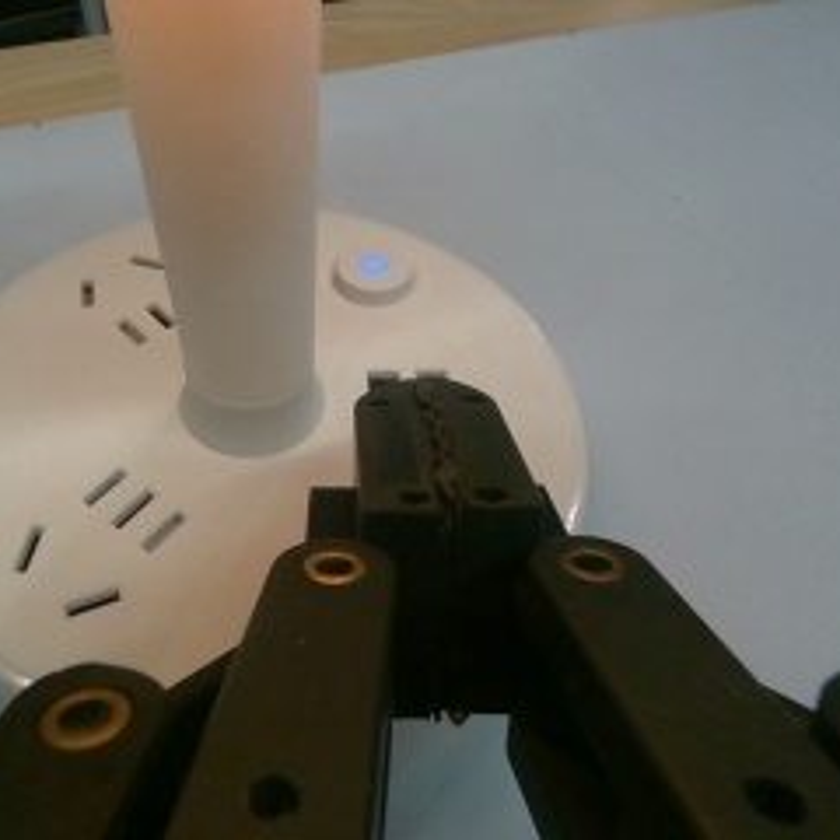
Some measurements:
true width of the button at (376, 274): 1.6 centimetres
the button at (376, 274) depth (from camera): 14.9 centimetres
